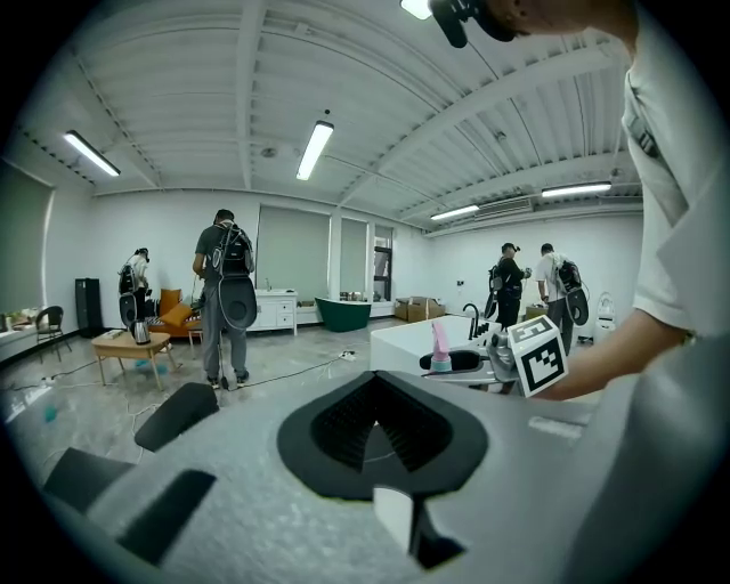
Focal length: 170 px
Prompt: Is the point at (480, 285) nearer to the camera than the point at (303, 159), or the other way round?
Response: point at (303, 159)

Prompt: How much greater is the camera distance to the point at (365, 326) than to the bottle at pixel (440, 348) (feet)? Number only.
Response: 11.5

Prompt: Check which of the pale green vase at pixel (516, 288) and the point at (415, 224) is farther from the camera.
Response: pale green vase not visible

